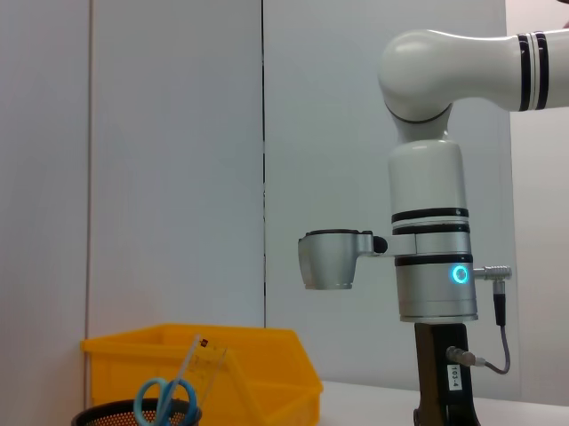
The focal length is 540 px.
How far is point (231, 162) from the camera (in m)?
0.853
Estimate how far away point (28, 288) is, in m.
0.514
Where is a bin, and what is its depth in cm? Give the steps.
Position in the image: (259, 374)
Endpoints: (91, 372), (317, 378)
Size in the image = sqrt((317 - 91)^2 + (378 - 372)^2) = 226 px
Actual size ≈ 24.0 cm
Distance from the camera = focal length * actual size / size in the image = 540 * 24.0 / 226 = 57.3 cm
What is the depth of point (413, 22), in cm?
85.9
